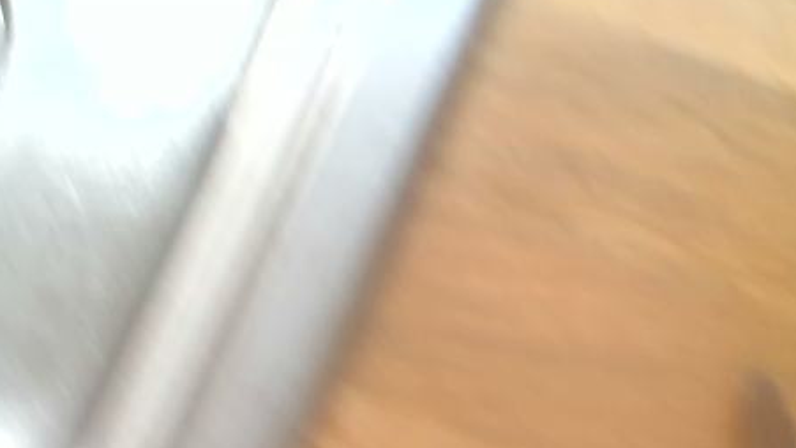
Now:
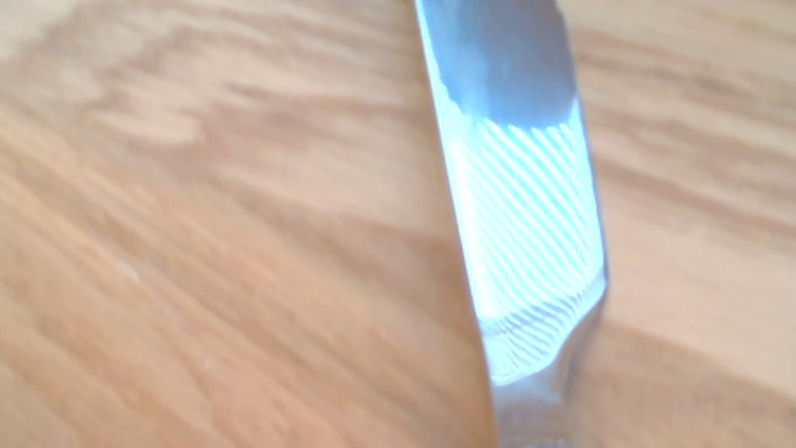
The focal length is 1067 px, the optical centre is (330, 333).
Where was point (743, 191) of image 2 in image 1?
out of view
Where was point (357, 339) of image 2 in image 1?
out of view
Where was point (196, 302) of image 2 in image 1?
out of view
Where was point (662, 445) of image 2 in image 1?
out of view
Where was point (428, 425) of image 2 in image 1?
out of view
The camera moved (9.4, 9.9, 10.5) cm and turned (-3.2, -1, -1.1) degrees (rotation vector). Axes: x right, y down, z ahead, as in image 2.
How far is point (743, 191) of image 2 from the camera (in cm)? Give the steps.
Same point in image 1: out of view, so can't triangulate
Estimated depth ~ 14.9 cm
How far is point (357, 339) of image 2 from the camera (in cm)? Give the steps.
Same point in image 1: out of view, so can't triangulate
Estimated depth ~ 14.9 cm
